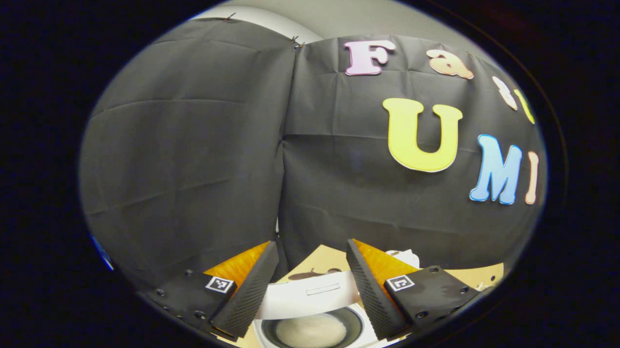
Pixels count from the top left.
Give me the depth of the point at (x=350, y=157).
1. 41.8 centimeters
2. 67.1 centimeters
2

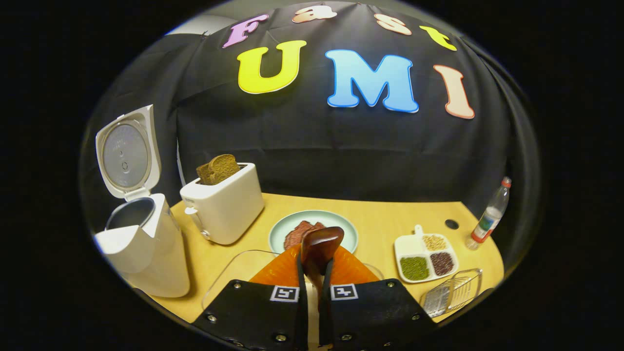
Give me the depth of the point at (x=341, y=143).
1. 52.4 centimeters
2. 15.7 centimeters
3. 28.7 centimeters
1

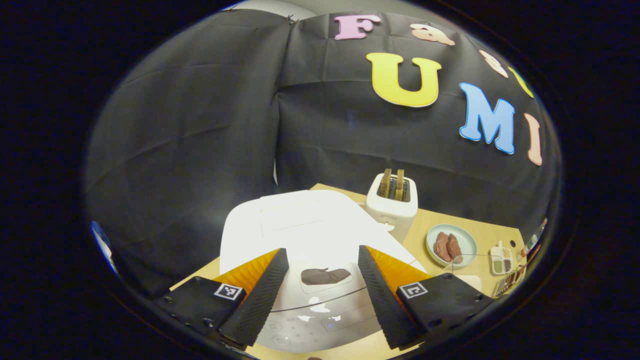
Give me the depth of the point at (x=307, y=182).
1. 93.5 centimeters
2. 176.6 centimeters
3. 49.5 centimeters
1

